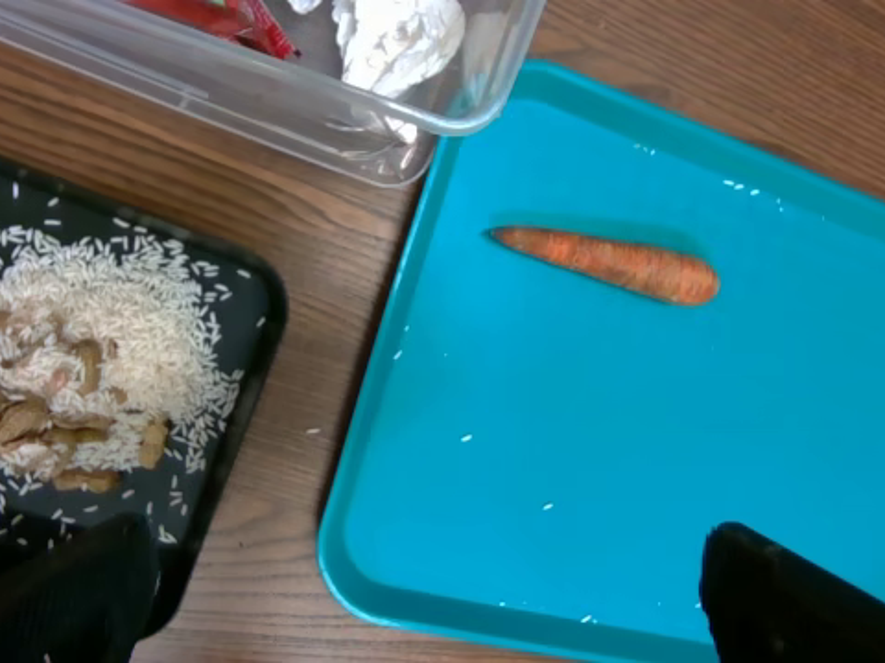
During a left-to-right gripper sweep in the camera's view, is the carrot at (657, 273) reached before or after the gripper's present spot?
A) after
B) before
A
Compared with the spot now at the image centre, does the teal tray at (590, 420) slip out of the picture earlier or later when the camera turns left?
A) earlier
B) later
A
